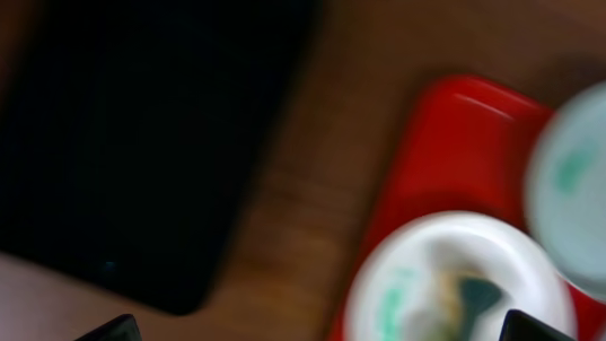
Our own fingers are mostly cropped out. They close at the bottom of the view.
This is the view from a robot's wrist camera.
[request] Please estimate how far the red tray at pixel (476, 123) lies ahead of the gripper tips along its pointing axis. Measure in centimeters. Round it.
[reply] 26
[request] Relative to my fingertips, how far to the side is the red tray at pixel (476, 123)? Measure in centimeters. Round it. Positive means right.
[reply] 14
